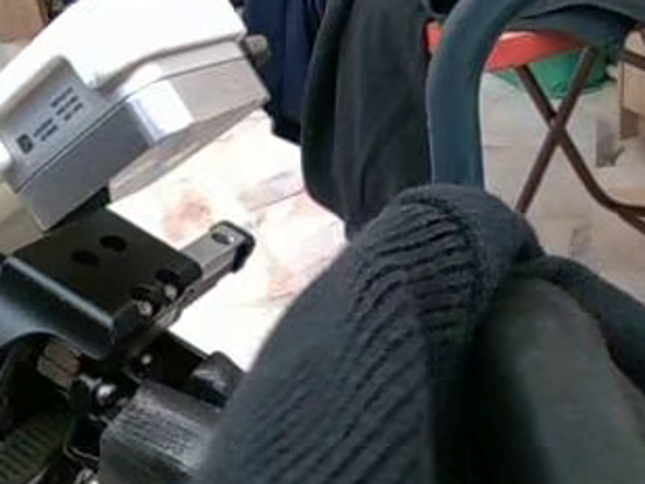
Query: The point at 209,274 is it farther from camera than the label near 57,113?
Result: Yes
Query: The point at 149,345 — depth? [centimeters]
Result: 17.9 centimeters
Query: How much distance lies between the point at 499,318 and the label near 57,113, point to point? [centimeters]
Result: 9.9 centimeters
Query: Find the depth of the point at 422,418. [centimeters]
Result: 6.2 centimeters
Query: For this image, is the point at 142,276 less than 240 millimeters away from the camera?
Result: Yes
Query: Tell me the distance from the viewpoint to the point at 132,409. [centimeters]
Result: 16.4 centimeters
